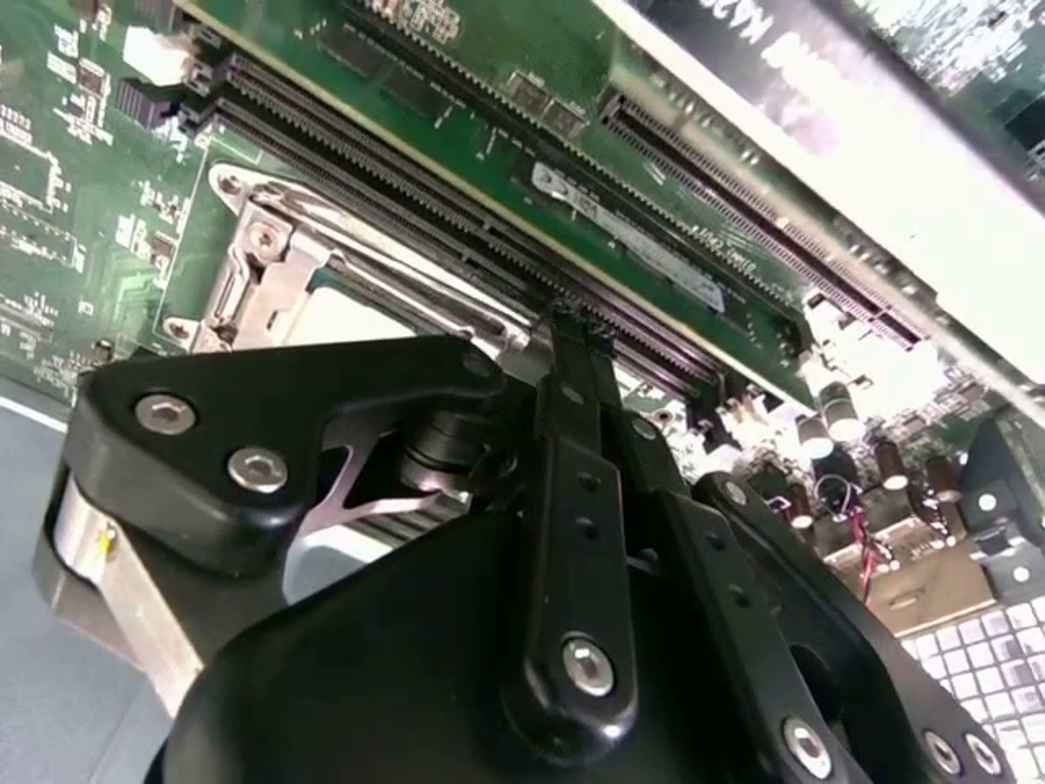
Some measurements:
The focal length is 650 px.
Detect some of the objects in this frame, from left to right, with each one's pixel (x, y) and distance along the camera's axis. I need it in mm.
green circuit board: [105, 218], 160 mm
silver metal bracket: [286, 232], 149 mm
cylindrical capacitor: [800, 515], 187 mm
cylindrical capacitor: [815, 440], 170 mm
cylindrical capacitor: [843, 422], 165 mm
cylindrical capacitor: [890, 463], 175 mm
cylindrical capacitor: [942, 479], 175 mm

